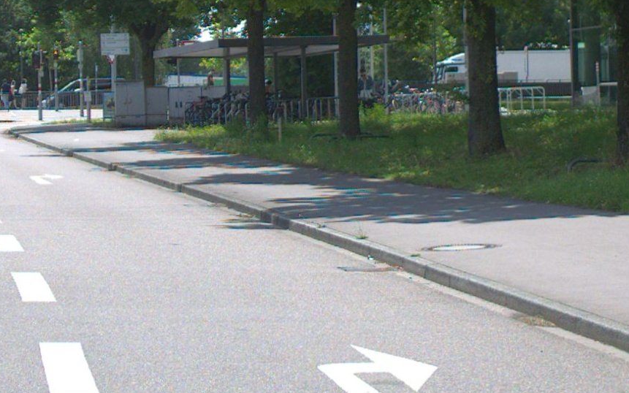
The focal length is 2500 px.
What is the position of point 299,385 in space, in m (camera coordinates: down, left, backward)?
(1.00, 0.08, -13.43)

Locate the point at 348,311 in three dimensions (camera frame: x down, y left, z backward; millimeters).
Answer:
(821, -240, -18054)

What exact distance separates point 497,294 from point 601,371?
16.4 ft

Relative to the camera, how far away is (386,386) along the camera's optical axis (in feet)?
44.0

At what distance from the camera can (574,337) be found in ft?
53.7

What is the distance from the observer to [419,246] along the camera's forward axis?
23.9m

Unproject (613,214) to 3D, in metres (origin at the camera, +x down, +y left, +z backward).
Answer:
(0.19, -3.22, -27.23)

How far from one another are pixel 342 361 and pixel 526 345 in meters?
1.73

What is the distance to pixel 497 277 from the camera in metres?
20.0

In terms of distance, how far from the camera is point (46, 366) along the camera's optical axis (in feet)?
46.0

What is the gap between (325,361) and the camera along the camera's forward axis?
1457 centimetres

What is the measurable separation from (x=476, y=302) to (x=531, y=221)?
25.0ft

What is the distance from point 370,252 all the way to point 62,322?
8640mm

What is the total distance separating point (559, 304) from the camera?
17645mm

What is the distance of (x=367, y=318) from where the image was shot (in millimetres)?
17390

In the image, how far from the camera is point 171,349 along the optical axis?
15225mm
